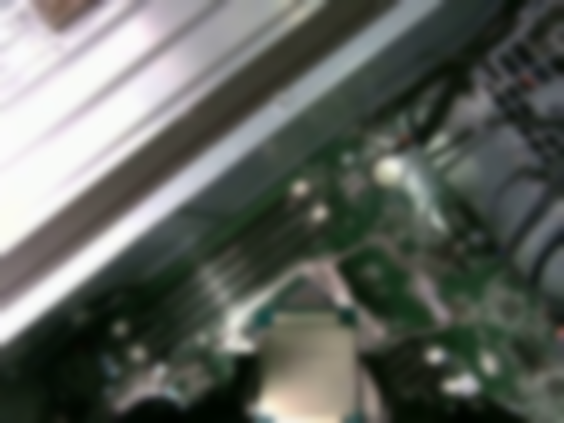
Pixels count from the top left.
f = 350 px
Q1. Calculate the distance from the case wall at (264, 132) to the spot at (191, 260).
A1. Around 16.7 cm.

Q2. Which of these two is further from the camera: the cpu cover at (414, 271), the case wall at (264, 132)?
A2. The cpu cover.

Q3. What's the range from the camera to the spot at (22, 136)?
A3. Around 27.5 cm.

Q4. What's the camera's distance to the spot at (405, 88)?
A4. Around 25.5 cm.

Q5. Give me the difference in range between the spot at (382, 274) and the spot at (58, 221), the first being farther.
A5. Around 14.4 cm.

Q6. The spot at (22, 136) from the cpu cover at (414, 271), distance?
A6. Around 31.6 cm.

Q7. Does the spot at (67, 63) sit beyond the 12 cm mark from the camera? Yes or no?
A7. Yes.

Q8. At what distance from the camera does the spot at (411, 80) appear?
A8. Around 24.8 cm.

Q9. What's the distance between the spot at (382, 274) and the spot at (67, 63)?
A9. Around 29.0 cm.

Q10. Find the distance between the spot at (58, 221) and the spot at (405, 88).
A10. Around 24.1 cm.

